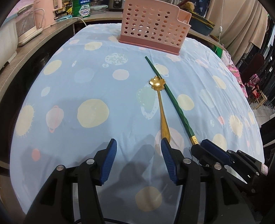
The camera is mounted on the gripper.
From where the picture was taken, the gold flower-bowl spoon located at <159, 106> is about 16.7 cm away.
The distance separating the point at <72, 157> and the gold flower-bowl spoon located at <159, 106> is roughly 14.5 cm.
The camera depth at the point at <165, 34> is 22.8 cm.
The camera sees the point at <158, 132> at a depth of 14.5 cm.
The distance from the camera to the point at <138, 18> is 19.6 cm.
The estimated depth of the point at <219, 44> from the camera is 55.6 cm.
